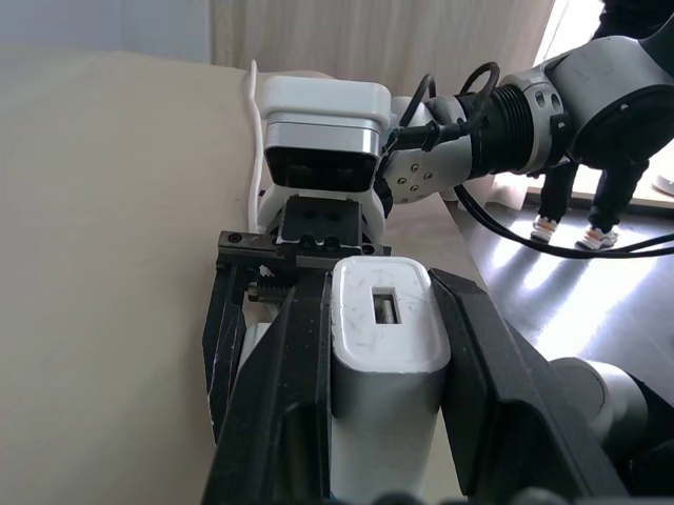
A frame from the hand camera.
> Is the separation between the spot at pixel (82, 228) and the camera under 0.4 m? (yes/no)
yes
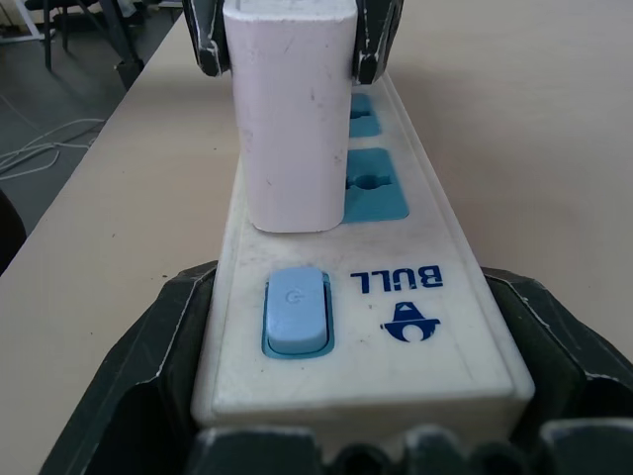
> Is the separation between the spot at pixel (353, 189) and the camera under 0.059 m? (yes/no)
no
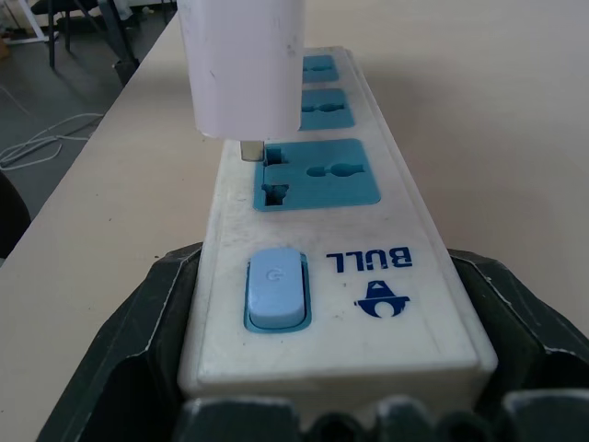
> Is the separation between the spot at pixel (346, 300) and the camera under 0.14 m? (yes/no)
yes
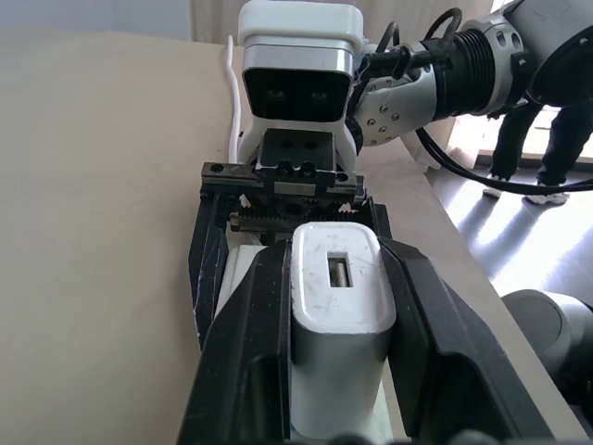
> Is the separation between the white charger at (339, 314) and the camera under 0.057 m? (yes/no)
no
